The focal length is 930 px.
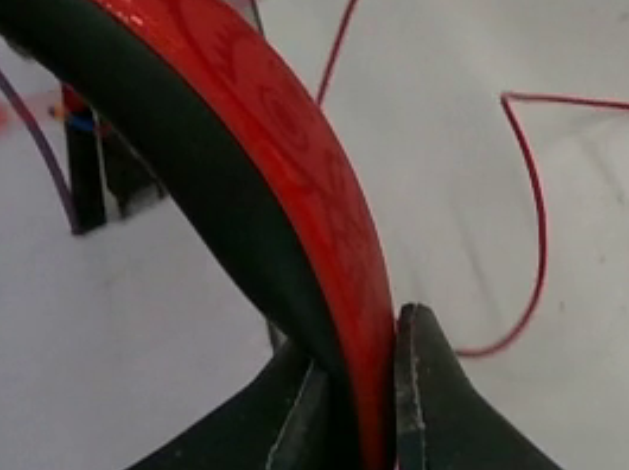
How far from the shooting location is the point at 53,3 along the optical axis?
0.11 metres

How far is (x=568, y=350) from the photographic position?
16.57 inches

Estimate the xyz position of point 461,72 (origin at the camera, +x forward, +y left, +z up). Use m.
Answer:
(0.527, -0.085, 0.093)

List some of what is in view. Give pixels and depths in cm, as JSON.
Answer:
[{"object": "headband", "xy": [214, 41], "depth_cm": 11.3}]

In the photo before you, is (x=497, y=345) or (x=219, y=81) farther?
(x=497, y=345)

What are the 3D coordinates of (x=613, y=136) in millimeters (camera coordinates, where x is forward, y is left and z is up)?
(459, -152, 50)

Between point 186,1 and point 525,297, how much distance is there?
13.96 inches

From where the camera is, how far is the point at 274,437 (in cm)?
9.5

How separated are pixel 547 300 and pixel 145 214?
0.28 meters

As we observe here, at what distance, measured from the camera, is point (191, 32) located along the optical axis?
11.1 centimetres

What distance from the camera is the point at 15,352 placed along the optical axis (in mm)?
607

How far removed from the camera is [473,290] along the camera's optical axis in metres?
0.46

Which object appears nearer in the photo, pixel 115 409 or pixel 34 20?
pixel 34 20

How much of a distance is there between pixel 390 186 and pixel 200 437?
42.6cm

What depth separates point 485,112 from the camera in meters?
0.51

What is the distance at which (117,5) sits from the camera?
108 millimetres

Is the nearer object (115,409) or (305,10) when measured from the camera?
(115,409)
